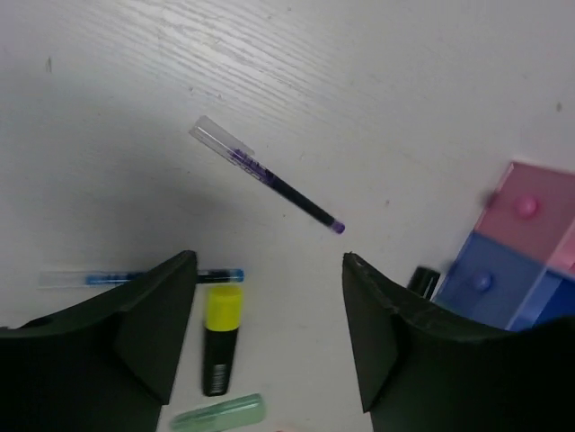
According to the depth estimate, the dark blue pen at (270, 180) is 26.4 cm from the camera.
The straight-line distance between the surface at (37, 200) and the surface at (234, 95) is 14.5 cm.
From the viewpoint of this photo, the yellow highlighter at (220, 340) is 28.3 cm away.
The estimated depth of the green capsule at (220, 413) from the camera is 31.9 cm.
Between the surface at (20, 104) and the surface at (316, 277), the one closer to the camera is the surface at (20, 104).
